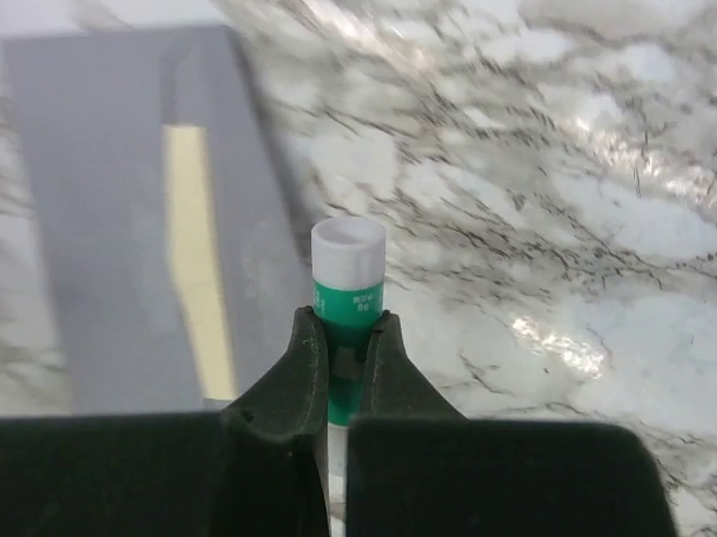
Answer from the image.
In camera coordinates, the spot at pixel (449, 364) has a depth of 9.5 inches.
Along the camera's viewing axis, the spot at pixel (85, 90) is 9.5 inches out.
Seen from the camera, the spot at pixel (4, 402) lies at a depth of 12.4 inches.
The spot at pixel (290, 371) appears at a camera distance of 4.0 inches.
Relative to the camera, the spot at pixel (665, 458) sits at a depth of 9.1 inches.
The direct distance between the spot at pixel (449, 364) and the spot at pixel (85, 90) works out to 8.8 inches.
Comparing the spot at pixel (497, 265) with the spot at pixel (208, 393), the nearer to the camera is the spot at pixel (497, 265).
